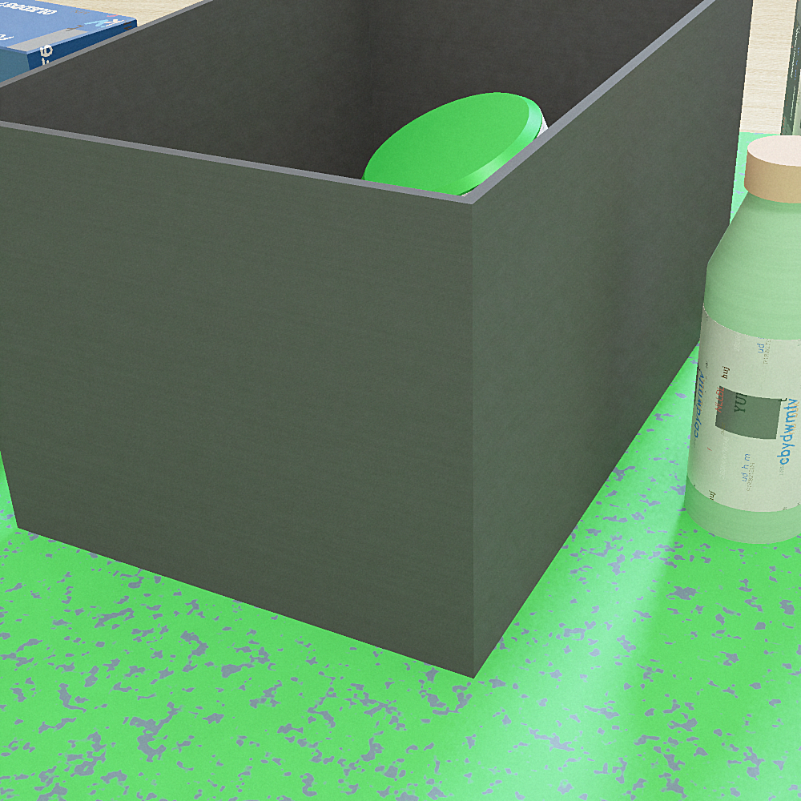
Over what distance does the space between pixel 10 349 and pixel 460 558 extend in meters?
0.18

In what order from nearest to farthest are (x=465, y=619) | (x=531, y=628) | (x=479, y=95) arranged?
(x=465, y=619)
(x=531, y=628)
(x=479, y=95)

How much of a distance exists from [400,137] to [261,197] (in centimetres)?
21.5

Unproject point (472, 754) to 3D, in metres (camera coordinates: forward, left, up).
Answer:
(0.406, -0.022, -0.111)

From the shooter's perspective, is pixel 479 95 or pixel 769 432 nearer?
pixel 769 432

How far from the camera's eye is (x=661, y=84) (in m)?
0.48

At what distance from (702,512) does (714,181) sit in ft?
0.56

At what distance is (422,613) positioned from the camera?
0.43m

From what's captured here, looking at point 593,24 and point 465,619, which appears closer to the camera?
point 465,619

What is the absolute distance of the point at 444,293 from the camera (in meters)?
0.37

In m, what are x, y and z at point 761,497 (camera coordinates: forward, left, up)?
(0.482, -0.134, -0.036)

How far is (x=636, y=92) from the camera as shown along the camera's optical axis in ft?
1.50

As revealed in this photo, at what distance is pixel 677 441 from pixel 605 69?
191 millimetres

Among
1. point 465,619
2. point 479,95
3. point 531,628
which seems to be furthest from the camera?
point 479,95

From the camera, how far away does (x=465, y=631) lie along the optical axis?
0.43m

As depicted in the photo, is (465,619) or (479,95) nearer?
(465,619)

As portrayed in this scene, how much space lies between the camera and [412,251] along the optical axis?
0.36 m

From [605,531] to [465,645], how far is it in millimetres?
98

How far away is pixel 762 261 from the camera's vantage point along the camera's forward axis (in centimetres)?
44.1

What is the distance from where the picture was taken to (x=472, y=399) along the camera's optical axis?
379 mm

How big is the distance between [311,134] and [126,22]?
0.12m

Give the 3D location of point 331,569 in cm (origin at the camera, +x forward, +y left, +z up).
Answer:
(44.2, 2.4, -5.7)

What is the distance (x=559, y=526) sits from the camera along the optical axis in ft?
1.60
